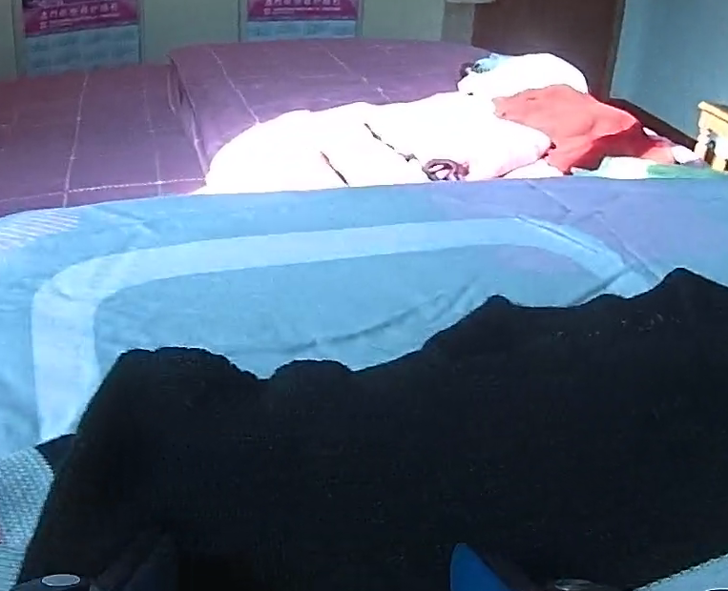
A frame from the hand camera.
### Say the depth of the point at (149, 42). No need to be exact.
2.25 meters.

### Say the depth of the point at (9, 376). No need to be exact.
0.21 meters.

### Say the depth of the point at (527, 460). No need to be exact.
0.18 meters.

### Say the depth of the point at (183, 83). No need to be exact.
1.52 meters.

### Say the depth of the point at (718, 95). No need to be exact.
2.95 meters.

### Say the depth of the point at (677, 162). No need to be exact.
1.25 meters.

